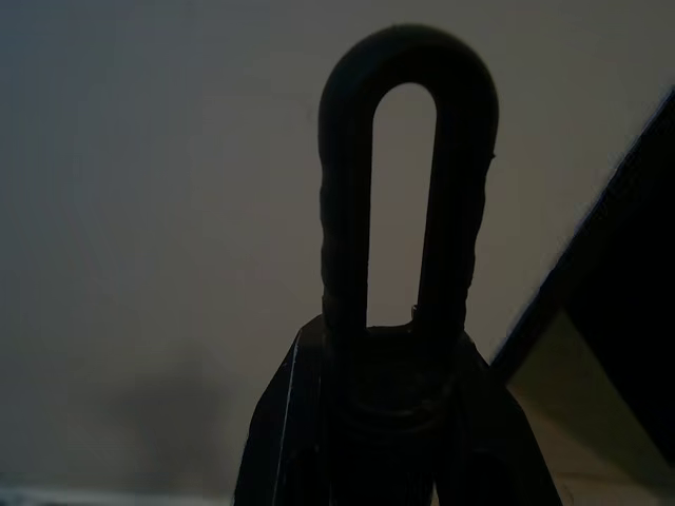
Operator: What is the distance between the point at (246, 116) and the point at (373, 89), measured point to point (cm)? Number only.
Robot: 23.8
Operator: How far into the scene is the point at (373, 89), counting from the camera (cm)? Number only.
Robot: 6.1
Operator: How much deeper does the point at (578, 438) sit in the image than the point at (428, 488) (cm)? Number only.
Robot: 80.8
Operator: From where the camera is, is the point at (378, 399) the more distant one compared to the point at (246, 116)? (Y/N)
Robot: N
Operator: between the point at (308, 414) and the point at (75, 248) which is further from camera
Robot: point at (75, 248)
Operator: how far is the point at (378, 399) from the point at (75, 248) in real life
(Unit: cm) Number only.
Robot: 34.0
